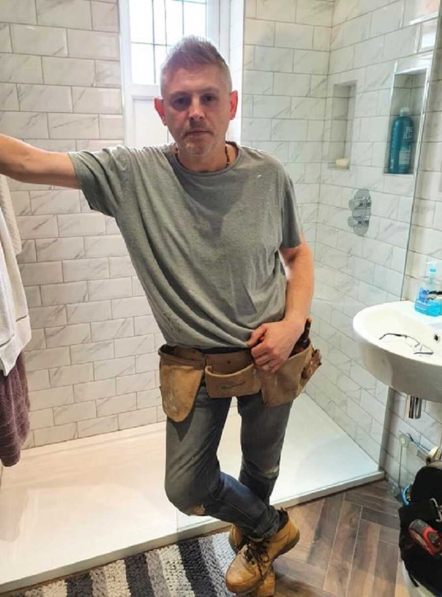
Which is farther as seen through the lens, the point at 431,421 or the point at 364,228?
the point at 364,228

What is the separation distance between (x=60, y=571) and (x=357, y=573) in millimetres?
1011

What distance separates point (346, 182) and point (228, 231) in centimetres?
122

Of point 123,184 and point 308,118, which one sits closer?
point 123,184

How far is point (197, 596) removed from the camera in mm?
1467

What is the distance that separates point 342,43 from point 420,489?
1841 mm

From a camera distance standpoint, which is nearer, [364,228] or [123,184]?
[123,184]

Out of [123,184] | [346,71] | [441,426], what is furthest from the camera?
[346,71]

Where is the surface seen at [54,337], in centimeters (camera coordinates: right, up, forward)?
(-75, -18, 208)

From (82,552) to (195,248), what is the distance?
47.0 inches

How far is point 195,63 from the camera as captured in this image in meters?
1.06

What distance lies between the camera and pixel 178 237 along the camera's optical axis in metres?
1.11

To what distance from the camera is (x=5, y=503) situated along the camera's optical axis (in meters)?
1.85

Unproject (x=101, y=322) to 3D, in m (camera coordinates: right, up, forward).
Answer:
(-0.55, -0.11, 2.14)

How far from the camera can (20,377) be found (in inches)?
60.3

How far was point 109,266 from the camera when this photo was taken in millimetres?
2082

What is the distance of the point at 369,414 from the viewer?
6.98 feet

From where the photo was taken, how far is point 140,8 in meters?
2.02

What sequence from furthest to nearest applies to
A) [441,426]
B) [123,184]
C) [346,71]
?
1. [346,71]
2. [441,426]
3. [123,184]

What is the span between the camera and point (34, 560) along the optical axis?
1.58 m

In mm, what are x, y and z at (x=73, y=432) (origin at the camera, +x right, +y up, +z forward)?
(-717, -649, 2236)

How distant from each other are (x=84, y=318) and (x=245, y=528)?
45.5 inches

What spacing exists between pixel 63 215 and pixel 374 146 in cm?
136
